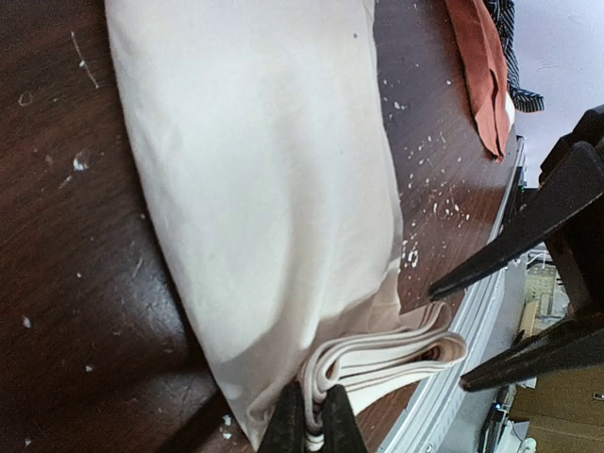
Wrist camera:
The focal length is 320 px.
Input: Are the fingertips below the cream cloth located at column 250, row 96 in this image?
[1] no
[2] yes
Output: 2
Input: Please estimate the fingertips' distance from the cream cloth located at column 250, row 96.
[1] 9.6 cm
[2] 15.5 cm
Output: 1
